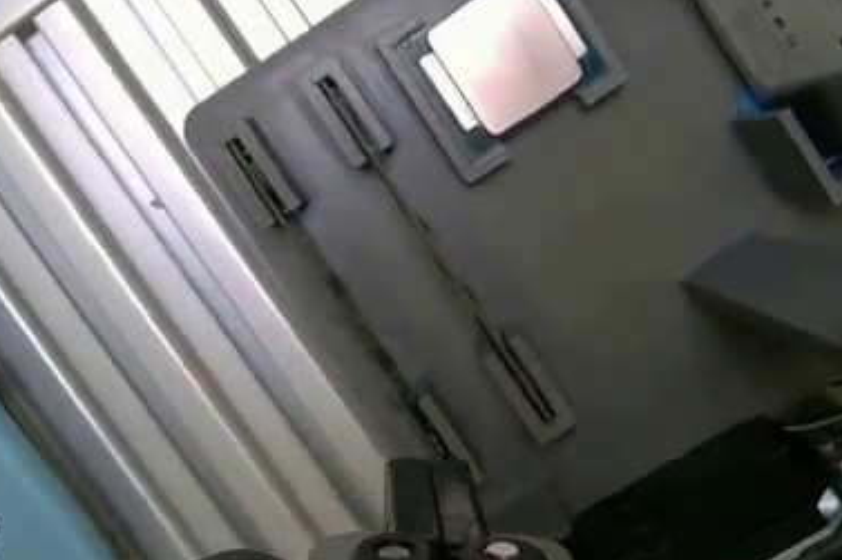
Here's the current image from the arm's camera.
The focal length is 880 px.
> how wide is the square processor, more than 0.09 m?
No
